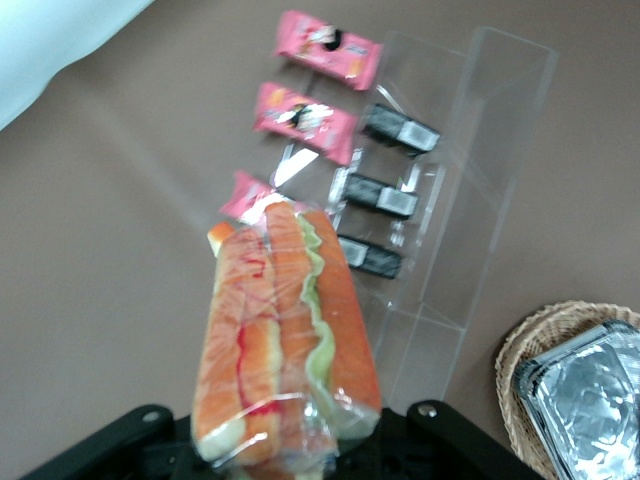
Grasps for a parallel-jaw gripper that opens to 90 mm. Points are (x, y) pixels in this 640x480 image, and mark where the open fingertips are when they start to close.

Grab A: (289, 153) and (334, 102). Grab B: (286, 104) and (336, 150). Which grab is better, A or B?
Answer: A

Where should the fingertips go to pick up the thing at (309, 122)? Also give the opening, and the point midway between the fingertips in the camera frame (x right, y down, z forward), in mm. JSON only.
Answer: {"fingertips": [[282, 146], [339, 108]], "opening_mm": 85, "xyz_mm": [-16, -142, 482]}

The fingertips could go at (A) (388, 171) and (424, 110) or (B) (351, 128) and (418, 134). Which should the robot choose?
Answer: A

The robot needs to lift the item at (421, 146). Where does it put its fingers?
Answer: [[374, 160], [418, 111]]

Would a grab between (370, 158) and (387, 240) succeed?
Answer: Yes

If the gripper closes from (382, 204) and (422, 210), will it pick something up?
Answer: No

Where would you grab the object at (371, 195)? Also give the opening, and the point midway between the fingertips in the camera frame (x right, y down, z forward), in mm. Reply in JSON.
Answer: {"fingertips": [[367, 222], [383, 175]], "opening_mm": 53, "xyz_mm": [54, -44, 409]}

